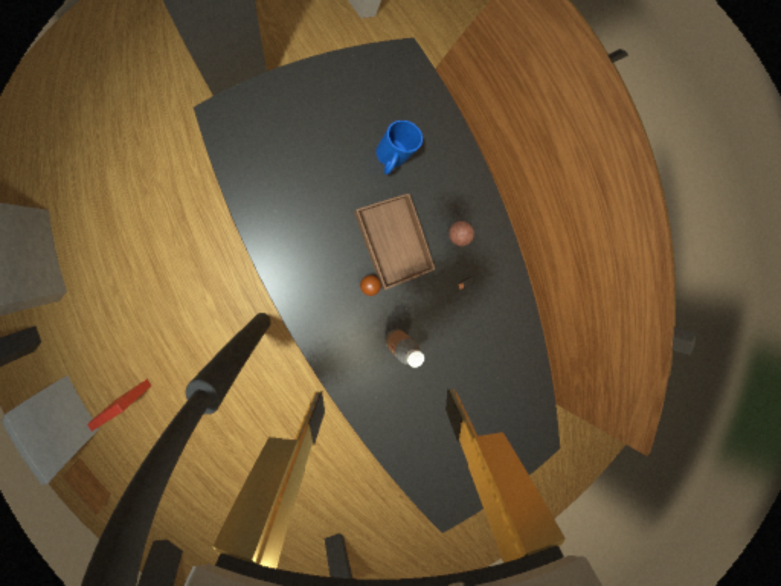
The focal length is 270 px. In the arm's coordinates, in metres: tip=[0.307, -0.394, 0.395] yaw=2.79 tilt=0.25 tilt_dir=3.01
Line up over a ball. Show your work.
Ball: at (369, 286)
Spot straight below the gripper: (335, 301)
Offset right in the image: about 0.065 m
Offset up in the image: about 0.034 m
Image right, in the arm's axes = (cos(yaw), sin(yaw)) = (cos(2.79), sin(2.79)) = (-0.939, 0.344)
Image up, in the arm's axes = (-sin(yaw), cos(yaw)) = (-0.344, -0.939)
Move = offset right * image right + offset up * image up = 0.065 * (-0.939, 0.344) + 0.034 * (-0.344, -0.939) = (-0.073, -0.010) m
New position = tip + move = (0.307, -0.394) + (-0.073, -0.010) = (0.234, -0.404) m
Length of the move = sqrt((-0.073)^2 + (-0.010)^2) = 0.074 m
Lined up before moving (within 0.02 m)? 0.074 >= 0.02, so no
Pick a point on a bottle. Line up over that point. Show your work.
Bottle: at (404, 348)
Spot straight below the gripper: (335, 301)
Offset right in the image: about 0.117 m
Offset up in the image: about -0.080 m
Image right, in the arm's axes = (cos(yaw), sin(yaw)) = (cos(2.79), sin(2.79)) = (-0.939, 0.344)
Image up, in the arm's axes = (-sin(yaw), cos(yaw)) = (-0.344, -0.939)
Move = offset right * image right + offset up * image up = 0.117 * (-0.939, 0.344) + (-0.080) * (-0.344, -0.939) = (-0.082, 0.115) m
New position = tip + move = (0.307, -0.394) + (-0.082, 0.115) = (0.225, -0.279) m
Length of the move = sqrt((-0.082)^2 + 0.115^2) = 0.141 m
Lined up before moving (within 0.02 m)? 0.141 >= 0.02, so no
